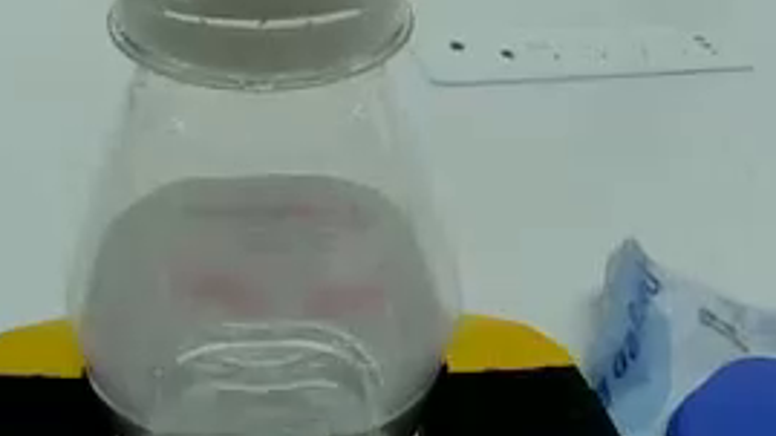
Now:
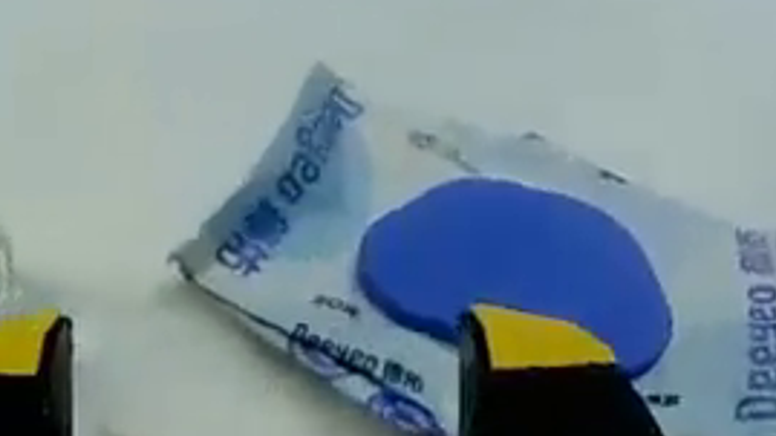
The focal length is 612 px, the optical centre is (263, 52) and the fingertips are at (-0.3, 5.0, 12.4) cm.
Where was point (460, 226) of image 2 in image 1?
[743, 403]
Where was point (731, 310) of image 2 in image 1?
out of view
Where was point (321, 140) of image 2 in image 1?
[640, 317]
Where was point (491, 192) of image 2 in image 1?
[765, 370]
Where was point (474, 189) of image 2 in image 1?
[752, 368]
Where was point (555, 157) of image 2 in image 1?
out of view
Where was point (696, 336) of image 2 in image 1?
out of view
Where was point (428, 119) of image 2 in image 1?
[707, 296]
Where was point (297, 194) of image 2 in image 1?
[623, 370]
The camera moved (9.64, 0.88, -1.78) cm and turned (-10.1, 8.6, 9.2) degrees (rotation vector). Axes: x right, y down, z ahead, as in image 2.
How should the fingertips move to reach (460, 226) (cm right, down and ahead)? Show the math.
Same point in image 1: (743, 403)
Lens distortion: too large to triangulate
Estimated depth ≈ 19.9 cm
Right of the camera ≈ 6.8 cm
Down from the camera ≈ 6.1 cm
From the fingertips = (right, down, depth) - fingertips = (6.8, 6.1, 19.9) - (-0.3, 5.0, 12.4) = (7.1, 1.1, 7.5) cm
Would the fingertips close on that exact spot? no
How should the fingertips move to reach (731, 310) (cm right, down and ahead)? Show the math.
Same point in image 1: out of view, so can't triangulate
Estimated depth ≈ 14.8 cm
Right of the camera ≈ 15.9 cm
Down from the camera ≈ 8.7 cm
From the fingertips = (right, down, depth) - fingertips = (15.9, 8.7, 14.8) - (-0.3, 5.0, 12.4) = (16.2, 3.7, 2.4) cm
Would the fingertips close on that exact spot? no
